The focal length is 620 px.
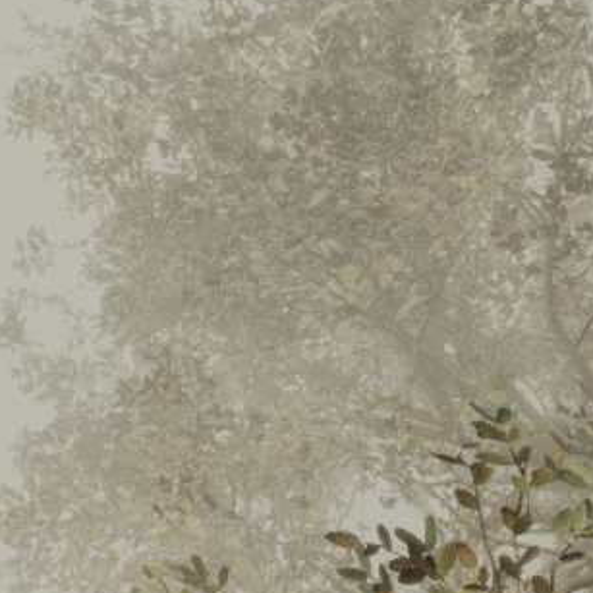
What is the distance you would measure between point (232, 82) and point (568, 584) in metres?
4.89

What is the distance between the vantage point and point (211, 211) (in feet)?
20.3

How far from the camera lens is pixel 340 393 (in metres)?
9.17

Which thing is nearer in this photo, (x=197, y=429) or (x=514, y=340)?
(x=197, y=429)

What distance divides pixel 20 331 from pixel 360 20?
18.8ft

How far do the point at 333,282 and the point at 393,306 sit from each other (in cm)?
143

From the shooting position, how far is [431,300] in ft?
24.0

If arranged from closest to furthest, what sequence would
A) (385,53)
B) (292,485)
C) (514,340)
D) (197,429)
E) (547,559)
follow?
(385,53)
(197,429)
(547,559)
(292,485)
(514,340)

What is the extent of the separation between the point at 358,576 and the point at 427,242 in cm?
489

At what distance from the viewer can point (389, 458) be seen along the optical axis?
6.58m

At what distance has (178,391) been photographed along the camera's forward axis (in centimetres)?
598

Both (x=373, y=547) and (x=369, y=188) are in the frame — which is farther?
(x=369, y=188)

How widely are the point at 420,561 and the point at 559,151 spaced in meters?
5.23

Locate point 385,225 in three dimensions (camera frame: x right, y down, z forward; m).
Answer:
(0.84, -0.71, 6.01)

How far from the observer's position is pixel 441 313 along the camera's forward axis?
7.53 meters

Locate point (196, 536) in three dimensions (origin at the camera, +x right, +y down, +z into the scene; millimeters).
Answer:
(-696, 1609, 4286)

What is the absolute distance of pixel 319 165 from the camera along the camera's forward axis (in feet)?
19.2

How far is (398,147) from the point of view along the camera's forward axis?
6.63 meters

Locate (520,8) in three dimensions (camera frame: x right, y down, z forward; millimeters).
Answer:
(1984, -2584, 5527)

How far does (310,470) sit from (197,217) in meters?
2.87

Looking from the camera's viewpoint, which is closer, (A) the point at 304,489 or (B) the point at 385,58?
(B) the point at 385,58

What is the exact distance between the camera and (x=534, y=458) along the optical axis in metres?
7.80

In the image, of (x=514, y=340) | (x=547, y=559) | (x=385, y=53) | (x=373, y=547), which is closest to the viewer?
(x=373, y=547)
